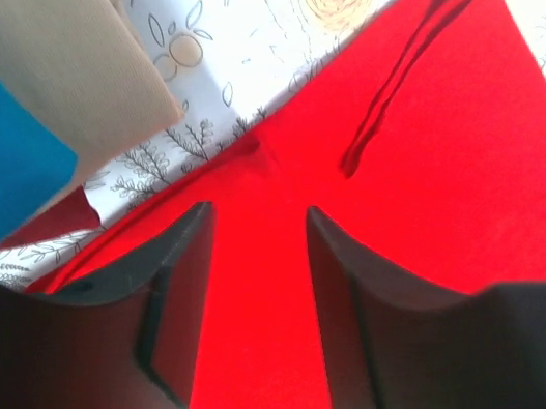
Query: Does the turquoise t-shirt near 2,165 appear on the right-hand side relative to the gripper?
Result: no
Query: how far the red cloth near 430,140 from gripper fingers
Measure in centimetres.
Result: 11.5 centimeters
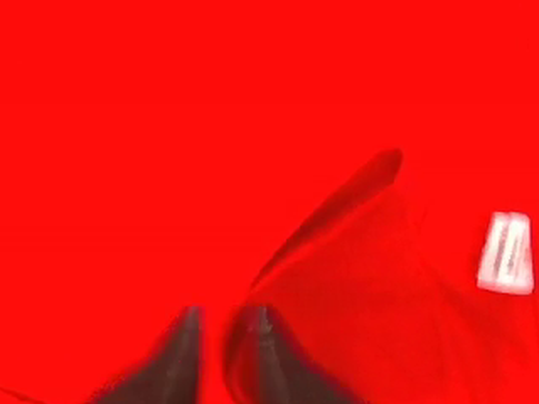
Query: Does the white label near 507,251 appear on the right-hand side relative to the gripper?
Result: yes
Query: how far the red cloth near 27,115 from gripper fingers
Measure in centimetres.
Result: 20.0 centimeters
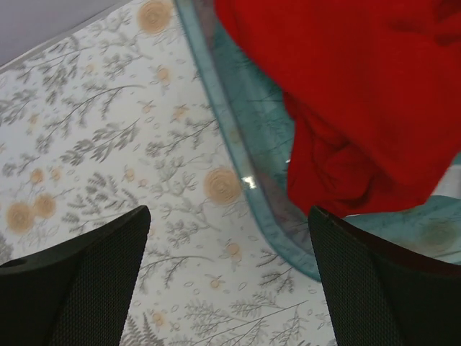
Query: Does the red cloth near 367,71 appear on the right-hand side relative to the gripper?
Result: yes
